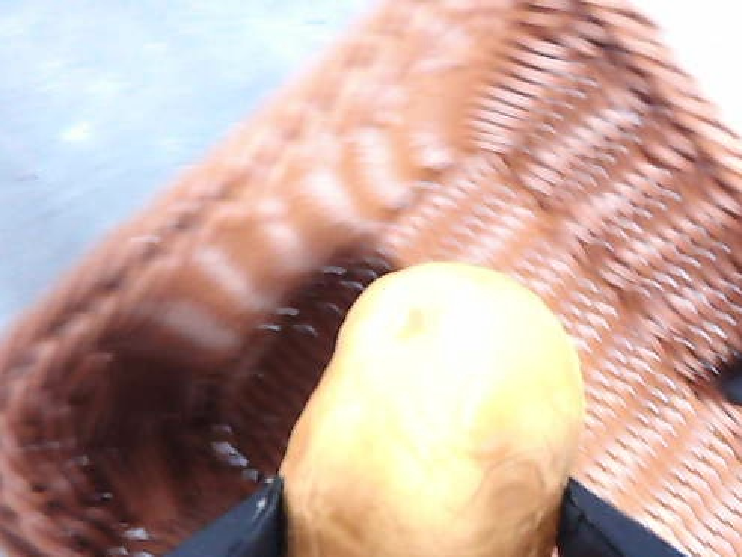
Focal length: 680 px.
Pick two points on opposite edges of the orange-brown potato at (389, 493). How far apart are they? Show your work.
True span ≈ 5.0 cm
Opposite edges: (283, 468), (556, 532)
Apparent span = √((556 - 283)² + (532 - 468)²) = 280 px
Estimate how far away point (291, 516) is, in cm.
12.0
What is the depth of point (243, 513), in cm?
11.9
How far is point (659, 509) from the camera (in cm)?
28.5
